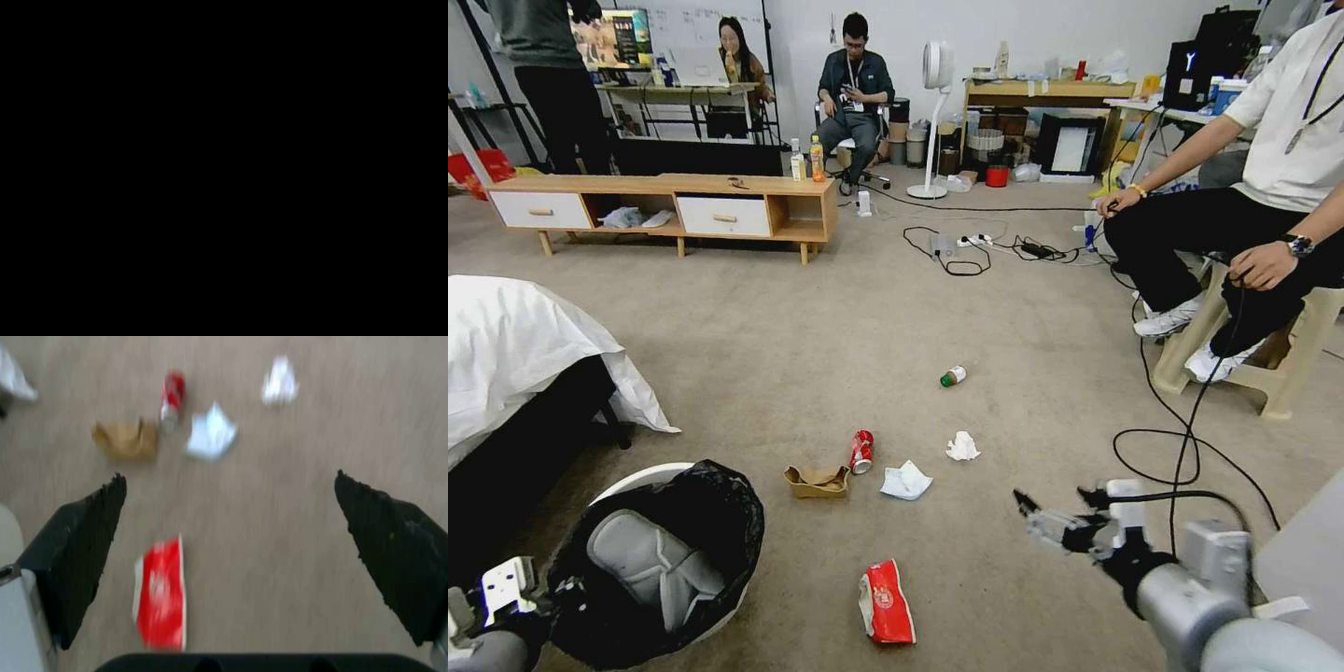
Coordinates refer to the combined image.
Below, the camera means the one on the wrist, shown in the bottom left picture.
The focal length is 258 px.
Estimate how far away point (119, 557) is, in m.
0.585
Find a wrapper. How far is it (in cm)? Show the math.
Position in the image: (161, 594)
Edge pixels: (134, 594), (184, 592)
Apparent size = √((184 - 134)² + (594 - 592)²) = 50 px
Physical size ≈ 9.5 cm
Distance = focal length · physical size / apparent size = 258 · 9.5 / 50 = 49.0 cm
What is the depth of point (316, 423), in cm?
60.2
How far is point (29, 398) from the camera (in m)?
0.905
